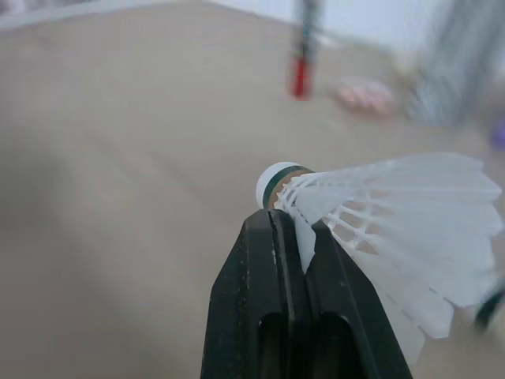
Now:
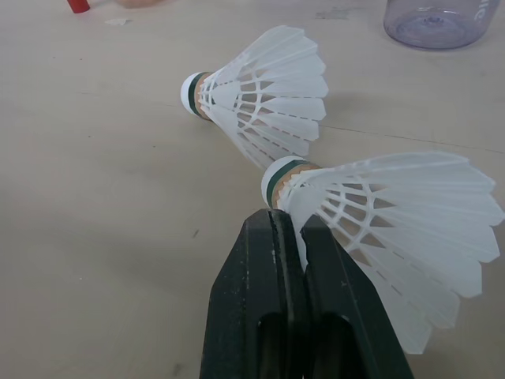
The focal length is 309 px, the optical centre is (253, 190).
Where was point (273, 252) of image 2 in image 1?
on the gripper
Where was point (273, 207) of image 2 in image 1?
moved
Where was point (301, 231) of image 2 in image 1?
on the gripper
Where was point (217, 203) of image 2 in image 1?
out of view
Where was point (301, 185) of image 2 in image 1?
moved
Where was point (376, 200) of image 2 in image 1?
moved
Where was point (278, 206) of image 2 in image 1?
moved
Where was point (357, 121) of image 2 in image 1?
out of view
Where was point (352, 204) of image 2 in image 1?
moved
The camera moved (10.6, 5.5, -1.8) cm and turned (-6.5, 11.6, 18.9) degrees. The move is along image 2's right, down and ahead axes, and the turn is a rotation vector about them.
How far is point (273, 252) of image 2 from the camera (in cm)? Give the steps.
Same point in image 1: it moves with the camera, so can't triangulate
Depth ≈ 6.7 cm
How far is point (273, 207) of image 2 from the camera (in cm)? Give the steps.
Same point in image 1: it moved, so can't triangulate
Depth ≈ 11.4 cm
